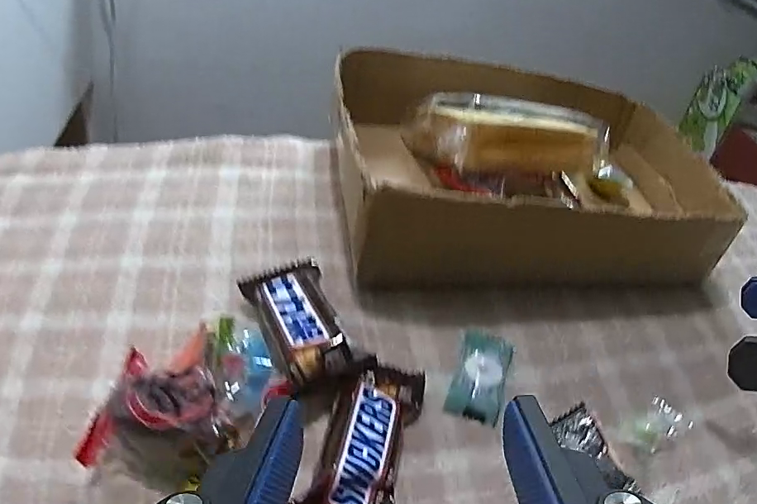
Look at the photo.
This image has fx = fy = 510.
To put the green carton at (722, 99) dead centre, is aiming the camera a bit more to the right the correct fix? yes
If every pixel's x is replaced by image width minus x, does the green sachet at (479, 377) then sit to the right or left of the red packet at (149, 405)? left
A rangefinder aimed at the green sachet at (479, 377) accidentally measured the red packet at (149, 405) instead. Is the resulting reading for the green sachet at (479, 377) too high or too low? too low
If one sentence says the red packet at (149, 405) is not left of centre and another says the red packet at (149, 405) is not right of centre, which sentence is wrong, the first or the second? the first
